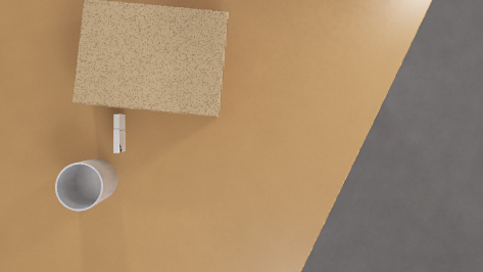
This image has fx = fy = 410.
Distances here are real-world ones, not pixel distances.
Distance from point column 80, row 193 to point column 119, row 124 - 11.5 cm
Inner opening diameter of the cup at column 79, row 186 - 5.6 cm
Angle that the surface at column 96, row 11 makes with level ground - 0 deg
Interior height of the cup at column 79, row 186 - 6.4 cm
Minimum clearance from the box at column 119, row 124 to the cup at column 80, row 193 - 2.1 cm
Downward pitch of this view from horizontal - 87 deg
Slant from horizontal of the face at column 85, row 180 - 0 deg
